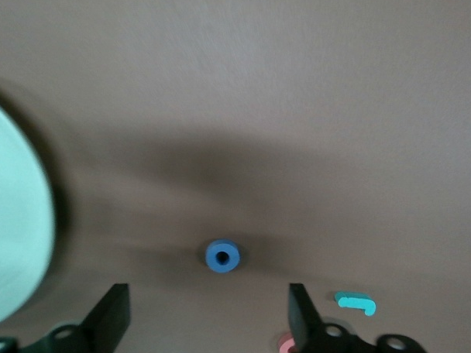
**Compute the lateral displacement of the green plate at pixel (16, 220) from the center of the fingertips.**
It's 138 millimetres to the left.

**Along the line the hand is pointing, how far ahead of the fingertips does the green plate lie?**
The green plate is 48 millimetres ahead.

**Need the vertical delta between the gripper's pointing axis and the green plate in gripper coordinates.**
29 millimetres up relative to the gripper axis.

